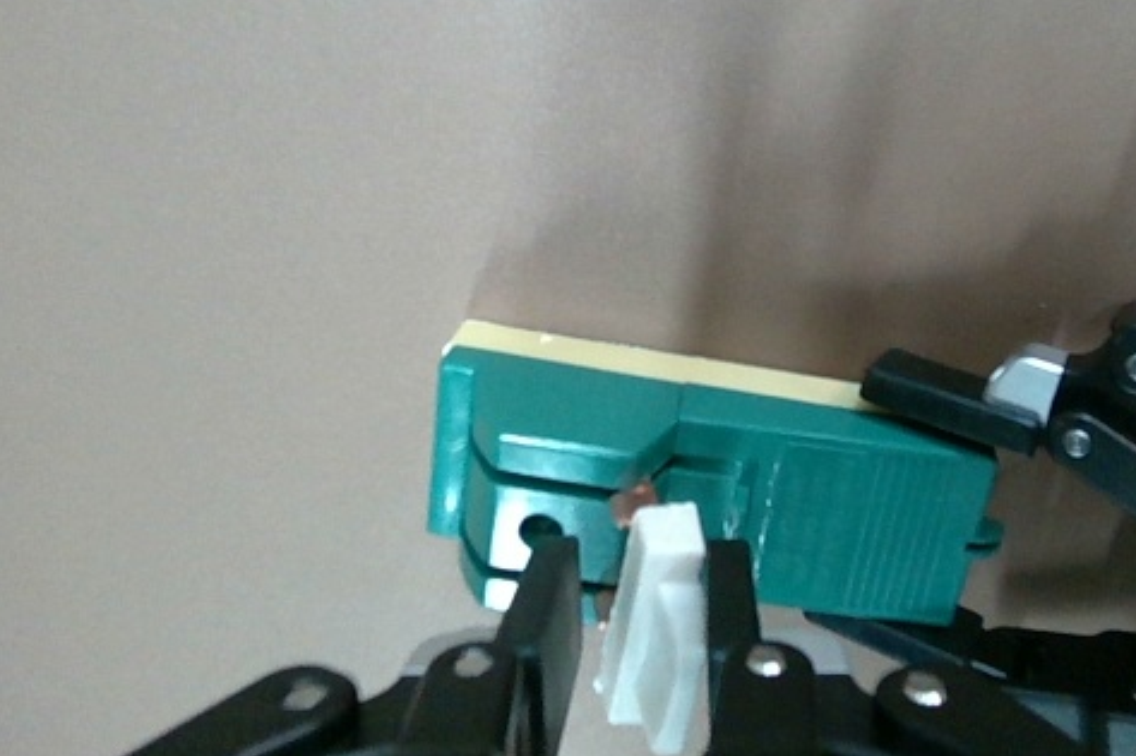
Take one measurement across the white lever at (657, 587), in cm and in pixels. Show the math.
Actual size ≈ 3.7 cm
Edge pixels: (646, 736), (664, 504)
Size in pixels = √((664 − 646)² + (736 − 504)²) = 233 px
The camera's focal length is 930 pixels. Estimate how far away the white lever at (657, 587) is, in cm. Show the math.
Distance from the camera = focal length × actual size / size in pixels = 930 × 3.7 / 233 = 14.8 cm
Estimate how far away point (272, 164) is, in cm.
20.8
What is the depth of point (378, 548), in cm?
23.6
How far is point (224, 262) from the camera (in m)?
0.216
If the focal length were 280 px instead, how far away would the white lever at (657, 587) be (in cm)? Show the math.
Distance from the camera = focal length × actual size / size in pixels = 280 × 3.7 / 233 = 4.4 cm
